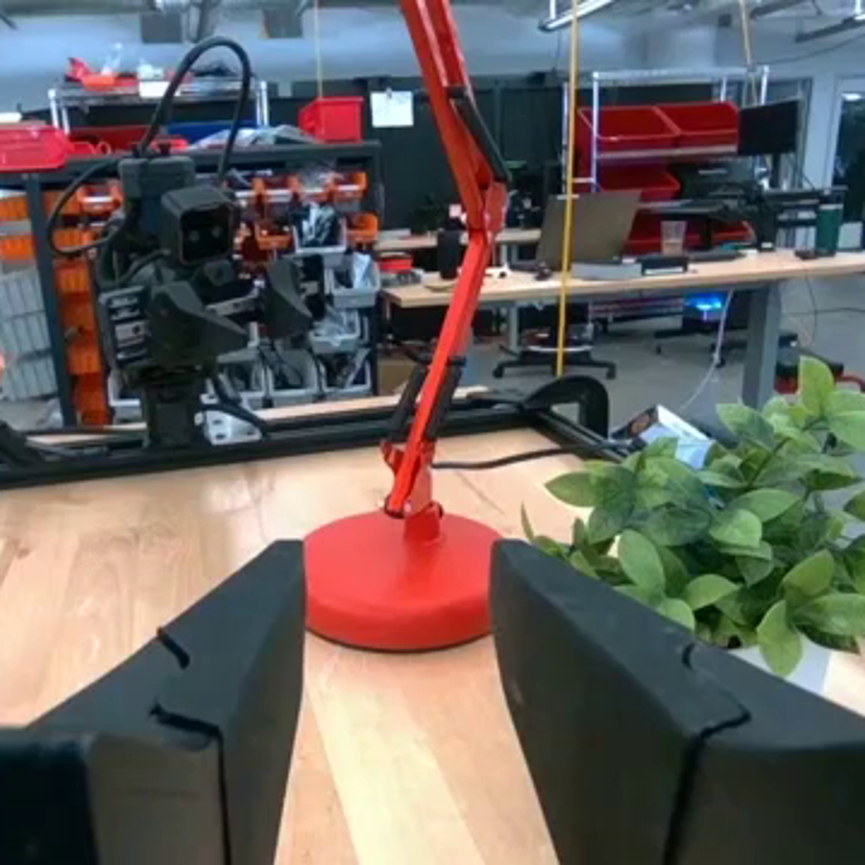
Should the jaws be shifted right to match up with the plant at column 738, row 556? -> Yes.
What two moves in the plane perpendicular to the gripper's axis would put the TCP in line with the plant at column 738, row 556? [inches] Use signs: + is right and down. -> [5.6, 3.3]
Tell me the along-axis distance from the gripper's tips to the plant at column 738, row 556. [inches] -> 6.0
